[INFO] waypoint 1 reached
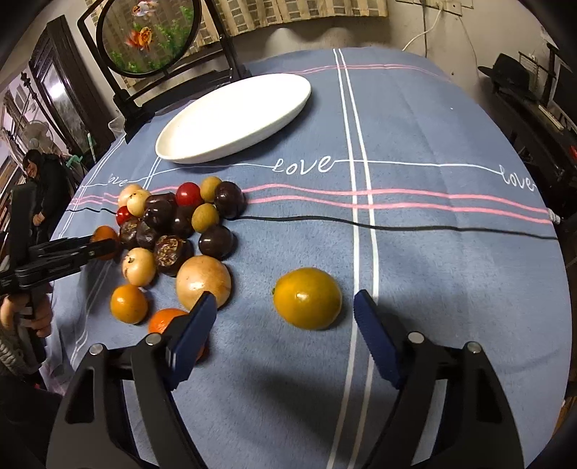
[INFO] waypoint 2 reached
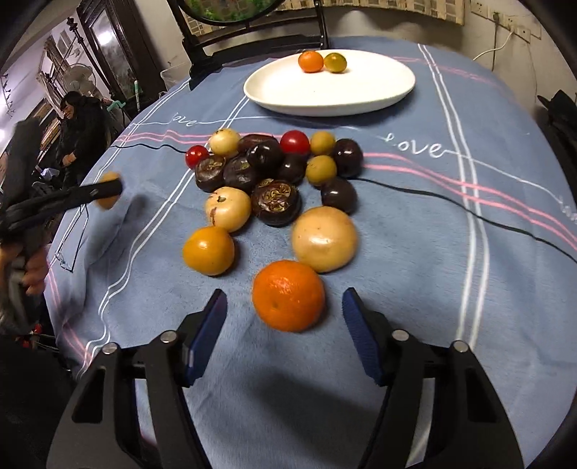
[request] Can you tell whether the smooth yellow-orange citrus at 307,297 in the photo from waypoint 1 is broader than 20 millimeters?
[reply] yes
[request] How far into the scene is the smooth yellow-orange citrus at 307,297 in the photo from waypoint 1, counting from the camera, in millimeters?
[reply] 118 millimeters
